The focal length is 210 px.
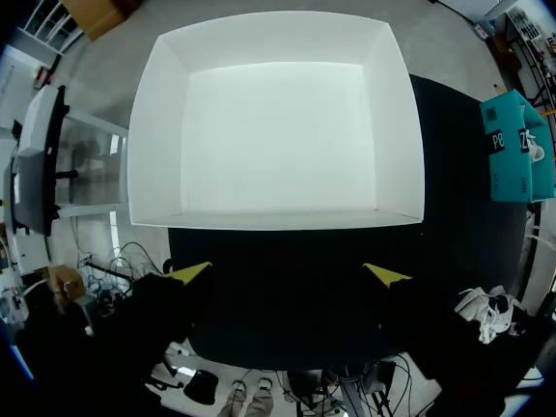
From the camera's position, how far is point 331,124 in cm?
33.5

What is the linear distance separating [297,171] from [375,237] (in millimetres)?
191

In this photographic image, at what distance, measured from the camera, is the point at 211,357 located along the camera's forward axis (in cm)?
39.1

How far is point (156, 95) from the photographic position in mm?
248

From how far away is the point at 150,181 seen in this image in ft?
0.847

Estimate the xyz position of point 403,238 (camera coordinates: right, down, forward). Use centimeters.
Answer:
(24.7, 6.4, 34.7)

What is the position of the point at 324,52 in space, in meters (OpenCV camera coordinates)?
(0.088, -0.297, 0.297)

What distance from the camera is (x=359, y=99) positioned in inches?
12.89

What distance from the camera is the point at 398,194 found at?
26.7cm

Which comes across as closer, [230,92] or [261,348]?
[230,92]

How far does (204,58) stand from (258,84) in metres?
0.127

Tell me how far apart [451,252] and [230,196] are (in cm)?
51.0

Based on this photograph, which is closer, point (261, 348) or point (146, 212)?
point (146, 212)

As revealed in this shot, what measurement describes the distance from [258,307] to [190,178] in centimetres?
28.1

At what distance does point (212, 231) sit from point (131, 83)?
178.2 centimetres

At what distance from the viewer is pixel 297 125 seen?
33.8cm

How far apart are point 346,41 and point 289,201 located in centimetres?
31.6

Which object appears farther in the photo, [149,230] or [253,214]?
[149,230]

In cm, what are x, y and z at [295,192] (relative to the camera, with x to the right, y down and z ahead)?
(3.1, -2.7, 34.8)

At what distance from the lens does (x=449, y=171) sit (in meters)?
0.331

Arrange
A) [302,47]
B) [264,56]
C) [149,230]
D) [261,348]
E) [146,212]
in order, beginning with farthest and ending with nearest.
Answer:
[149,230]
[261,348]
[264,56]
[302,47]
[146,212]

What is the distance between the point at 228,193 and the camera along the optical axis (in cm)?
35.3

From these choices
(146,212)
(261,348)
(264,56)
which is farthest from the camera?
(261,348)
